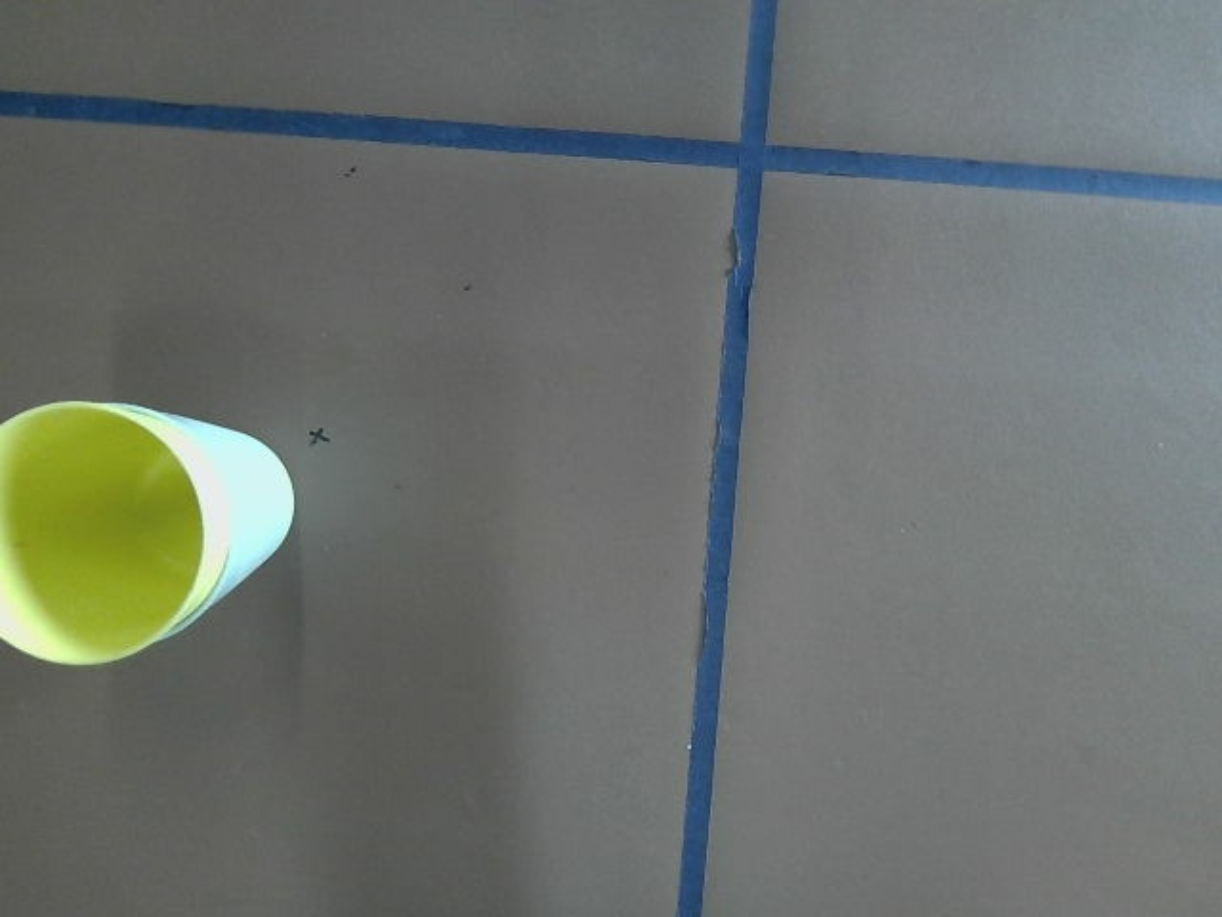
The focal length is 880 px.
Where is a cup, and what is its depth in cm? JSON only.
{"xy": [138, 511], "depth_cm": 34.5}
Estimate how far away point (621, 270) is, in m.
0.353
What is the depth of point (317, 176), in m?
0.350
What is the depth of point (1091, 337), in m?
0.356
